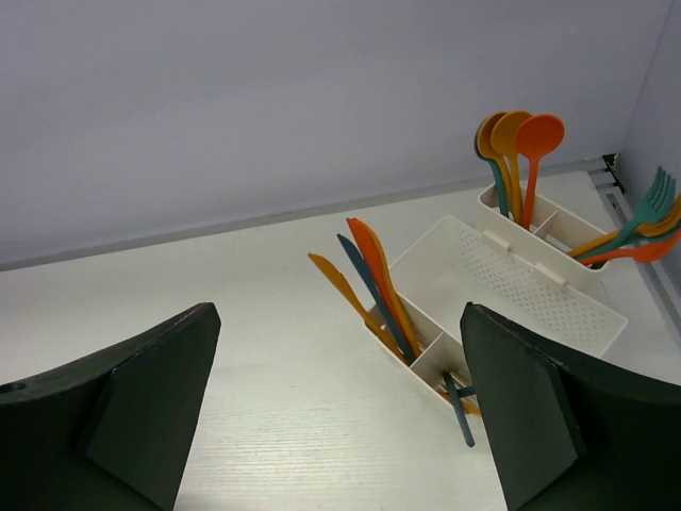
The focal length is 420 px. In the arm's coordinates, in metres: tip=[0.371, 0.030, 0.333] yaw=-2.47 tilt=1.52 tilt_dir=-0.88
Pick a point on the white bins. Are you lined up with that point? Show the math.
White bins: at (500, 287)
Where the gripper would land if lowered straight down: (423, 482)
Gap right in the picture ≈ 0.111 m
Gap up in the picture ≈ 0.190 m
Picture right, in the arm's axes = (cos(yaw), sin(yaw)) = (cos(-2.47), sin(-2.47)) = (-0.783, -0.622)
Picture up, in the arm's axes = (-sin(yaw), cos(yaw)) = (0.622, -0.783)
Move = gap right × picture right + gap up × picture up = 0.111 × (-0.783, -0.622) + 0.190 × (0.622, -0.783) = (0.031, -0.218) m
New position = tip + move = (0.371, 0.030) + (0.031, -0.218) = (0.402, -0.188) m
Distance to move = √(0.031² + (-0.218)²) = 0.220 m
Lined up (within 0.02 m)? 0.220 ≥ 0.02, so no
